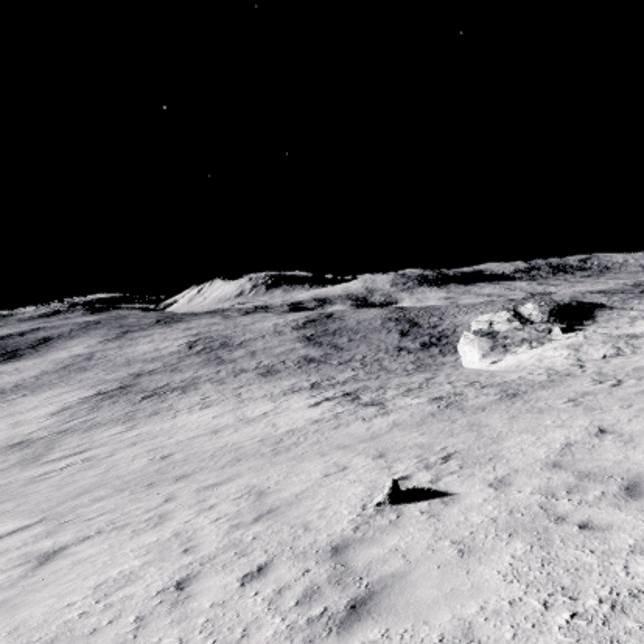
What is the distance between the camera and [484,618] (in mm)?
4442

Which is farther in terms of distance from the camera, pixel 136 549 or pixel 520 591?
pixel 136 549

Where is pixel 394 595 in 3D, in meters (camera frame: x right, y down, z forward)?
(0.75, 2.89, 5.23)

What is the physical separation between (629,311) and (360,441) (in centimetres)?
4414

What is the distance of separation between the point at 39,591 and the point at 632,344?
33.5 m

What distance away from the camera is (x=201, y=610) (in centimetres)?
585

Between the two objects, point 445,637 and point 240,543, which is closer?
point 445,637

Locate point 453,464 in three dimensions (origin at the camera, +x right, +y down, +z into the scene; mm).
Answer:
(2594, 2862, 9927)

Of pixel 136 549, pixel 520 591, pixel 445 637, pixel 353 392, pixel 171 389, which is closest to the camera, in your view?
pixel 445 637

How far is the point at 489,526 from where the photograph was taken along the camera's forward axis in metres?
6.50

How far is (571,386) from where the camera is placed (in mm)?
17357

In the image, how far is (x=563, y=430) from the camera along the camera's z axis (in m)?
10.9

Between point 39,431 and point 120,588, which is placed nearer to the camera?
point 120,588

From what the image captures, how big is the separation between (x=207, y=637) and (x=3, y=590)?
16.3 ft

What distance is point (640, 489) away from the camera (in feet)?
21.7

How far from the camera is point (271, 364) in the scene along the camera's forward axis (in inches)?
2336

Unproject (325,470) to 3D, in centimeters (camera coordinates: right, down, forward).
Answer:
(7, 353, 1168)

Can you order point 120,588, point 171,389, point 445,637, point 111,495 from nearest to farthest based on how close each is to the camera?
point 445,637
point 120,588
point 111,495
point 171,389

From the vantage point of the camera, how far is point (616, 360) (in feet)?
85.2

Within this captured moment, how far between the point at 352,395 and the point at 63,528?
799 inches

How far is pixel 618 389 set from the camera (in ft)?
47.9

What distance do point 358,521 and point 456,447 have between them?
4.41 meters

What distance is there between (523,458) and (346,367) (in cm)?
4275
